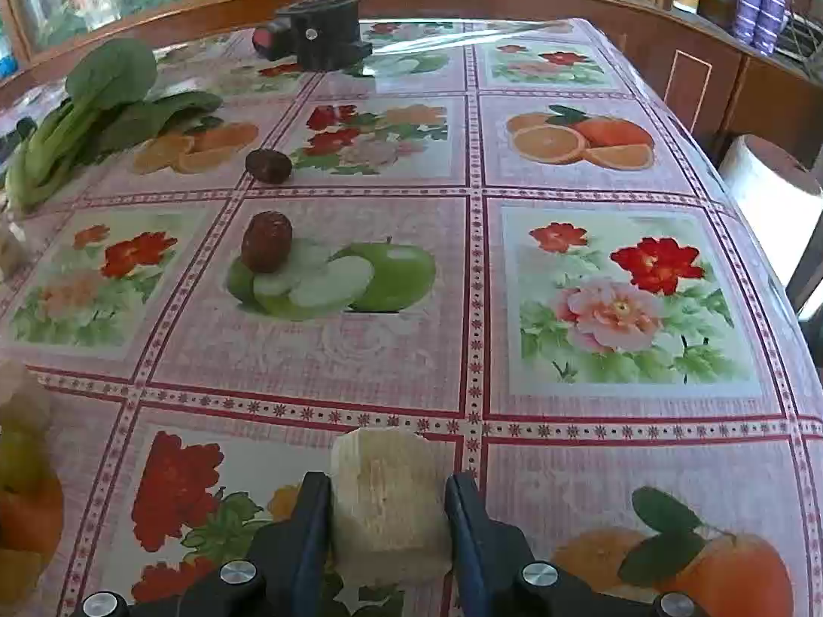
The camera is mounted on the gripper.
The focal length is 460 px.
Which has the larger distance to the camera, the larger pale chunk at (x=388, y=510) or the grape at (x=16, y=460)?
The grape.

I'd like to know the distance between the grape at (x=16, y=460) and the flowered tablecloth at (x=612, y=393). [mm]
212 millimeters.

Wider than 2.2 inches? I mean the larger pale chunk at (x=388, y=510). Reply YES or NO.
NO.

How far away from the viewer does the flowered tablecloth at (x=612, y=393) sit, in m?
0.141 meters.

